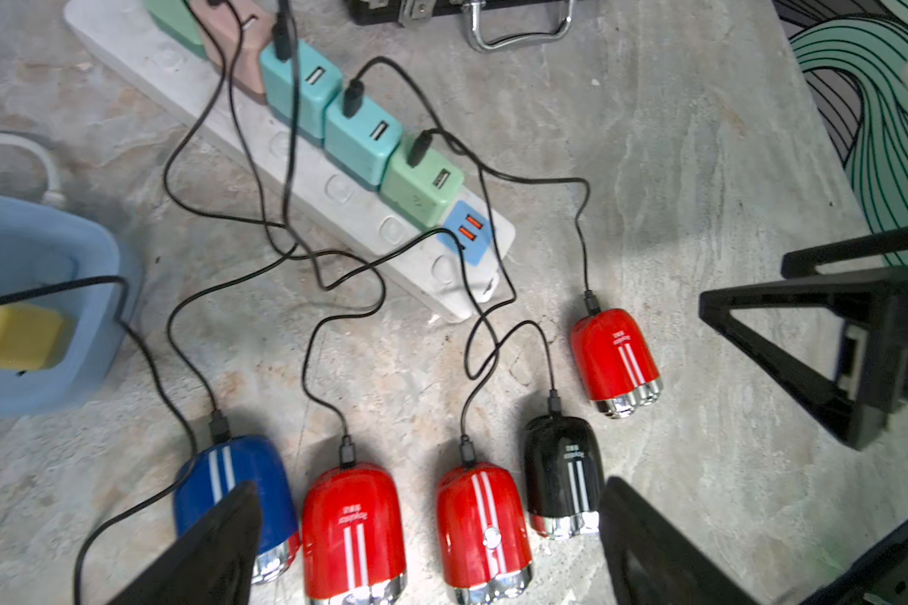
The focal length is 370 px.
The pale blue socket box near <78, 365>, the blue shaver near <249, 459>: which is nearer to the fingertips? the blue shaver
For pointing straight at the white power strip, is the needed shift up or down in the camera frame? up
What advance is still needed to bring the fingertips level with the white power strip? 17.4 cm
How far must you still advance to be level with the mint-green adapter? 14.6 cm
Compute the up-down displacement of the mint-green adapter from the gripper's pointing axis in the gripper's own frame. up by 3.9 cm
Lateral shift needed to align the end effector with the black shaver near <565, 470>? right by 8.7 cm
